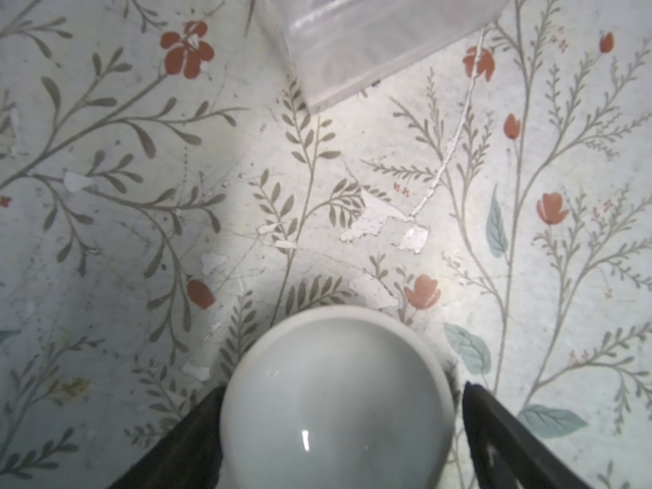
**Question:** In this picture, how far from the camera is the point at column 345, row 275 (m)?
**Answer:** 0.099 metres

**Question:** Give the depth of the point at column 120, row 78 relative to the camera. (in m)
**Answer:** 0.101 metres

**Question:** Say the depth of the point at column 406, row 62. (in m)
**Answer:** 0.097 metres

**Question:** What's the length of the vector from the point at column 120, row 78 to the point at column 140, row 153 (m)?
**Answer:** 0.025 metres

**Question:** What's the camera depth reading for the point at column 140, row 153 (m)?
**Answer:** 0.101 metres

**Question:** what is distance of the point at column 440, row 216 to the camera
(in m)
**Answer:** 0.098 metres

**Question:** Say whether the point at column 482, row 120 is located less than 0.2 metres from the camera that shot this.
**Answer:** yes

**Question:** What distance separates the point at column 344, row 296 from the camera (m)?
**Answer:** 0.100 metres

